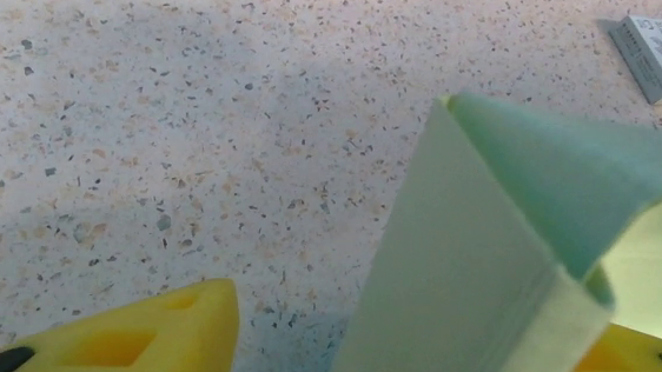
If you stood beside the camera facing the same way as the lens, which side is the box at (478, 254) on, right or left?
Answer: Right.
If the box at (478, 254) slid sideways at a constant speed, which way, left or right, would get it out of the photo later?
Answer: Left.
